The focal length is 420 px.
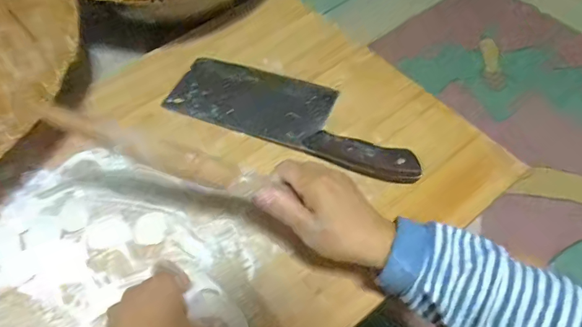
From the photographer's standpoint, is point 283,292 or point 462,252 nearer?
point 462,252

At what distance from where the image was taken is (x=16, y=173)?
49.2 centimetres

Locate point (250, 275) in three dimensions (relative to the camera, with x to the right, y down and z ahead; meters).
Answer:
(-0.040, 0.110, 0.419)

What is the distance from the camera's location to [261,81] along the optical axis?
0.537m

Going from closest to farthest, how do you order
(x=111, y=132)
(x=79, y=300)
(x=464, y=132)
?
1. (x=79, y=300)
2. (x=464, y=132)
3. (x=111, y=132)

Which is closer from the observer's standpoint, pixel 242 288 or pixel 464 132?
pixel 242 288

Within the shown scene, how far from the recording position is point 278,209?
363 mm

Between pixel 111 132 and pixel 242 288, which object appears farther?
pixel 111 132

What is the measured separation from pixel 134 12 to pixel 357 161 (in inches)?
12.87

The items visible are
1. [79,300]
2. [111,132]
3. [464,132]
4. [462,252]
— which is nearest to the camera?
[462,252]

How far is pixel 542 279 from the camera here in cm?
33.7

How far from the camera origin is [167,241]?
1.429 feet

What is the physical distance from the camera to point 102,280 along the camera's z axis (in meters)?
0.419

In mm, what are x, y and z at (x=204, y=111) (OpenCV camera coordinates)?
(-109, -65, 532)

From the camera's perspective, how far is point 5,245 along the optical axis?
0.446 m

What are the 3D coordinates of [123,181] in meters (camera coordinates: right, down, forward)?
(-0.189, 0.020, 0.478)

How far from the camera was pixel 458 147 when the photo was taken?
46.1 cm

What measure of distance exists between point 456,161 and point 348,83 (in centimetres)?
16.5

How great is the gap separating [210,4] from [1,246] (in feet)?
1.193

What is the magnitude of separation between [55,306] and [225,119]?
267 millimetres

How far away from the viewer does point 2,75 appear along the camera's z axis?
1.508ft

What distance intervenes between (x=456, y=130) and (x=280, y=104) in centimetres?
20.5

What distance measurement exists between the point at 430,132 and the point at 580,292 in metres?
0.210
